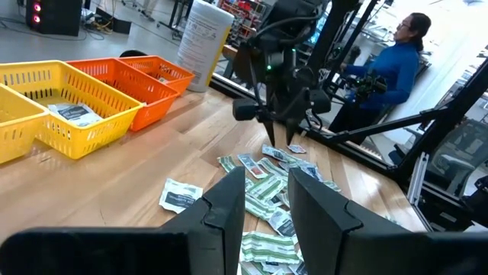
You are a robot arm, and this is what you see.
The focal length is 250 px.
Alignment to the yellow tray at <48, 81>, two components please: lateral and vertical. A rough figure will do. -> Left: 30 cm and up: 1 cm
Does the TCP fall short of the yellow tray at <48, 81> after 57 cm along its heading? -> No
